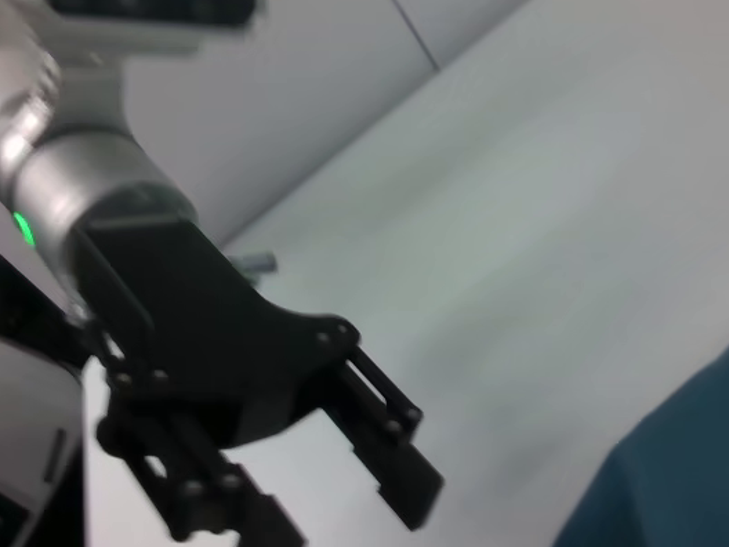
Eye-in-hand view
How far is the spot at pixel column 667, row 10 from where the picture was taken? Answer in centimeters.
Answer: 57 centimeters
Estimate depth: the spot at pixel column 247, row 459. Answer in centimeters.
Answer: 49 centimeters
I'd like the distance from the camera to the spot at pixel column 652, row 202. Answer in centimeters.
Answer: 43 centimeters
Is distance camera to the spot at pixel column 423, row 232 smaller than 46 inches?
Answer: yes
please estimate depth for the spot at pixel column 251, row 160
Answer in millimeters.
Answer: 734 millimeters
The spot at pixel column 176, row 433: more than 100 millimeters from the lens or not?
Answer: yes
